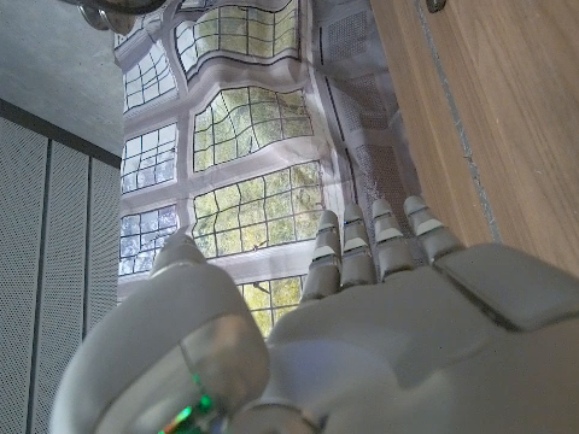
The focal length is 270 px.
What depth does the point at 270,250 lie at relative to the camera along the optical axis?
59.2 cm

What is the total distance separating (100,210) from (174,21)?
1144 mm

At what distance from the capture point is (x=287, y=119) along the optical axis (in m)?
0.641

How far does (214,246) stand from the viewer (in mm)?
659

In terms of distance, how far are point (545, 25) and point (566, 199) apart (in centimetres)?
11.1

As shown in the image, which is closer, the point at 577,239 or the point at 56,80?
the point at 577,239

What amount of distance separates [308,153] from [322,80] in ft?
0.716

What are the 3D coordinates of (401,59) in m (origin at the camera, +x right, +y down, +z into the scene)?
(0.229, -0.294, 0.537)

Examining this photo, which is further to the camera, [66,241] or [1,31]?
[66,241]

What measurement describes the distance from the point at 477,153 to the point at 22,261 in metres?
1.649

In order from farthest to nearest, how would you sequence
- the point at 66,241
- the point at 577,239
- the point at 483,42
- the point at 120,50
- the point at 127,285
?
1. the point at 66,241
2. the point at 120,50
3. the point at 127,285
4. the point at 483,42
5. the point at 577,239

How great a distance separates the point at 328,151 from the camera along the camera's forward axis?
0.600 meters

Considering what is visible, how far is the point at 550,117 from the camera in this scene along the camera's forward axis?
18.2 centimetres

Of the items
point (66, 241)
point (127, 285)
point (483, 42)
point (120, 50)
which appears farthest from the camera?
point (66, 241)

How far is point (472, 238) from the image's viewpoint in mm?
357

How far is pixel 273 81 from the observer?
722 millimetres

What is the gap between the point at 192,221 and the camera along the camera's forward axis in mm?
713

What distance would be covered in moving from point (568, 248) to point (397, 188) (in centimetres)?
38.8

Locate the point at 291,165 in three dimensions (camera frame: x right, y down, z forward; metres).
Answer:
(0.006, -0.106, 0.610)

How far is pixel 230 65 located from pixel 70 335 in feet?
4.514

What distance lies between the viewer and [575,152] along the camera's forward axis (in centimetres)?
16.6

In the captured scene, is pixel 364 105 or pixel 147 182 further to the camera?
pixel 147 182

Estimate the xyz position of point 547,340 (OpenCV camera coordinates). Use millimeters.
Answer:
(48, 21, 45)
